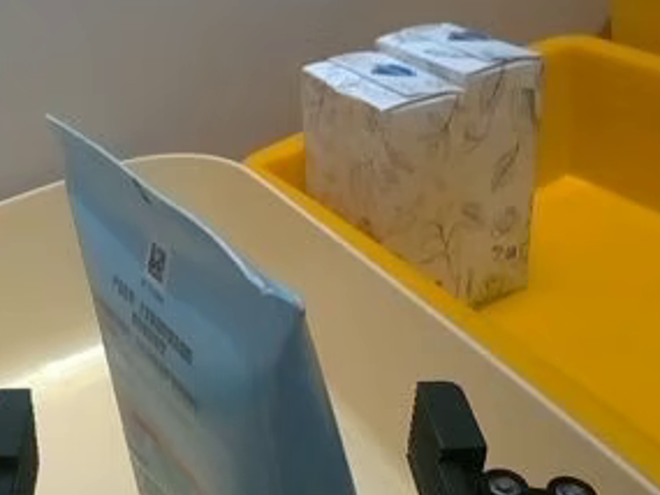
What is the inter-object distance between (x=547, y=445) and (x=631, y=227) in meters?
0.22

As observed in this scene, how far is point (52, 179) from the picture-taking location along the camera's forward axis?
36.8 centimetres

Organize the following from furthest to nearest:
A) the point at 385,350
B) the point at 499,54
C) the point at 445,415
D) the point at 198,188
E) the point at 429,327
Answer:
the point at 198,188 → the point at 499,54 → the point at 385,350 → the point at 429,327 → the point at 445,415

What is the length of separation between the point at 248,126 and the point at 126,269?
0.26 metres

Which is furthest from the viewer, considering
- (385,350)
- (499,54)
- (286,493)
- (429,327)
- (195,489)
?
(499,54)

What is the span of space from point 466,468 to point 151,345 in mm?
62

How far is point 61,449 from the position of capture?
13.59 inches

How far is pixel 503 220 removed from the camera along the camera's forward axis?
36.6 centimetres

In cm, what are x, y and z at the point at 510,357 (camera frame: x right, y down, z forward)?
(4.7, 2.9, 25.4)

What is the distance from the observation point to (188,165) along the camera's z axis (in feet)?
1.21

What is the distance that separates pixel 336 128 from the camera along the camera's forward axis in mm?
348

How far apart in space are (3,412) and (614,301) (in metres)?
0.28

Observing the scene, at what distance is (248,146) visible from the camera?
41.0cm

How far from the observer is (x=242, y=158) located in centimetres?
41.1

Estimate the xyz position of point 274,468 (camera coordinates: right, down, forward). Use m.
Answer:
(-0.008, 0.032, 0.131)

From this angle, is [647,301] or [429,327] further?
[647,301]

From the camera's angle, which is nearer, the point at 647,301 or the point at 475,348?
the point at 475,348

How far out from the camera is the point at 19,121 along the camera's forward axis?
0.35m

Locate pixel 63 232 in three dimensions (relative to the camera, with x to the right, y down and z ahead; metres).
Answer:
(-0.112, -0.006, 0.372)

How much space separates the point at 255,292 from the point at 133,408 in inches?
2.42

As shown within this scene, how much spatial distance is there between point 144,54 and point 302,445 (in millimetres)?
271

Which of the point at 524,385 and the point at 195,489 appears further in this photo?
the point at 524,385

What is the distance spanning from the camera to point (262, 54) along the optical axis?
395mm
